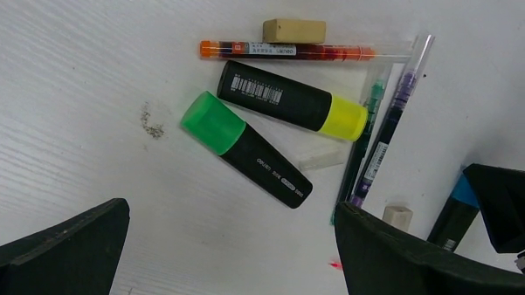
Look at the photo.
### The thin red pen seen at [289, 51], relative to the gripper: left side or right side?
Pretty sure it's right.

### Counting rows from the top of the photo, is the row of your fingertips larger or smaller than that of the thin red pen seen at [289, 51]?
The row number is larger for the fingertips.

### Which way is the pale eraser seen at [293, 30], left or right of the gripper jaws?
Right.

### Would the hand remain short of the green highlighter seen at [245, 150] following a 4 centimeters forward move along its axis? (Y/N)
Y

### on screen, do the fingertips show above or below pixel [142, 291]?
The fingertips appear above pixel [142, 291] in the photo.

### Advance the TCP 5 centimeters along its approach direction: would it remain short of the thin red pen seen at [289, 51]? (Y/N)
Y

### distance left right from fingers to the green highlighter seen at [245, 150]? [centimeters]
Roughly 0.8 centimeters right.

